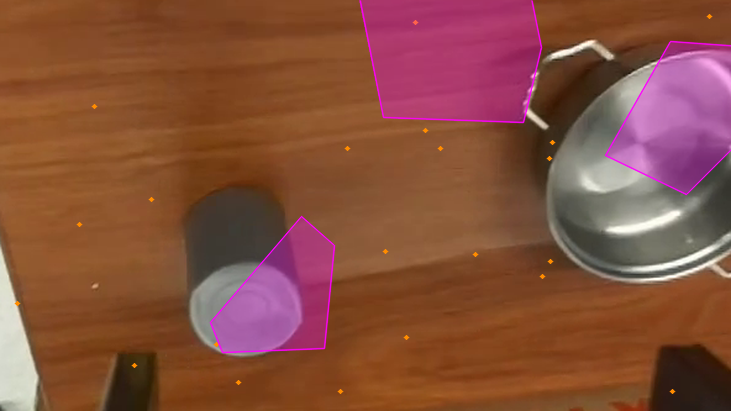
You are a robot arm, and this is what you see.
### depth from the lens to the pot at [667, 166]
417 mm

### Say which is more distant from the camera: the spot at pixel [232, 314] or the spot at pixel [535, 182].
The spot at pixel [535, 182]

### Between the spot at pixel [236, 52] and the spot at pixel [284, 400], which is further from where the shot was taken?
The spot at pixel [284, 400]

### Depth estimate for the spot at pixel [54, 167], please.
373 mm

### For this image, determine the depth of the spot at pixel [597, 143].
406 mm

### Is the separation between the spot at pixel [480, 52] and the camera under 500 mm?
Yes

